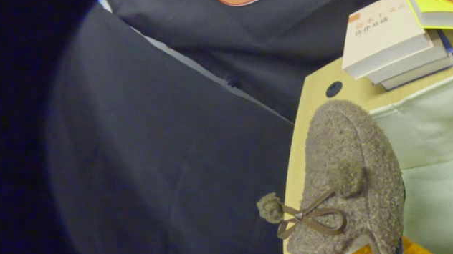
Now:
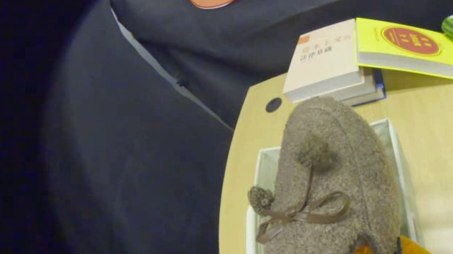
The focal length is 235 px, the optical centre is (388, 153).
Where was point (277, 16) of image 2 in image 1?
[319, 1]
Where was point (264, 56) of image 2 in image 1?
[317, 43]
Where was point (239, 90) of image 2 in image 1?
[295, 82]
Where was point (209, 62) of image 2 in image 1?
[257, 58]
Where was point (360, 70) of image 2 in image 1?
[426, 33]
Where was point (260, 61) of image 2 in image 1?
[313, 48]
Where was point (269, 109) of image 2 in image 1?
[329, 94]
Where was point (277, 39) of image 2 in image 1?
[326, 24]
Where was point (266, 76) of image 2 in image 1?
[322, 63]
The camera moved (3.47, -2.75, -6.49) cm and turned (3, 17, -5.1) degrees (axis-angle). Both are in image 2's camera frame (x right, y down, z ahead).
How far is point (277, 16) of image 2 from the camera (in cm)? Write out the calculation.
In image 1: (319, 1)
Lens distortion: too large to triangulate
Depth by eye ≈ 53.9 cm
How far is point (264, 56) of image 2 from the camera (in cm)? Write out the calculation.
In image 1: (317, 43)
Lens distortion: too large to triangulate
Depth by eye ≈ 65.5 cm
